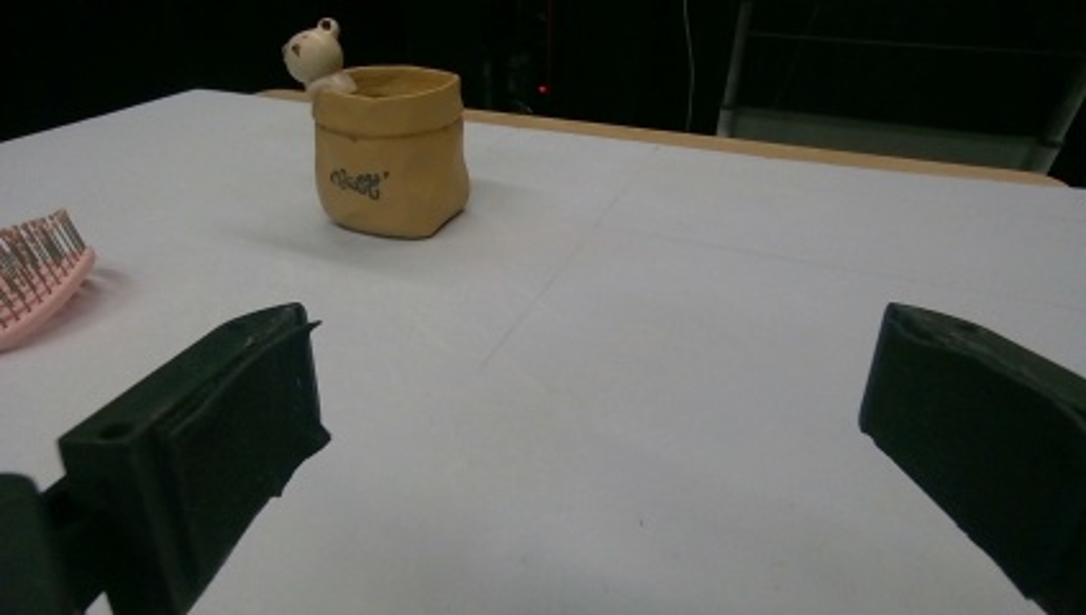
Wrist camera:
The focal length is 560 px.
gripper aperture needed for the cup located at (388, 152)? I'd estimate 7.8 cm.
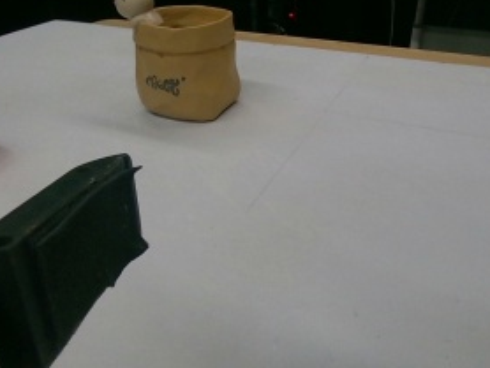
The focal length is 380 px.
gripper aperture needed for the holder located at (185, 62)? I'd estimate 7.7 cm.
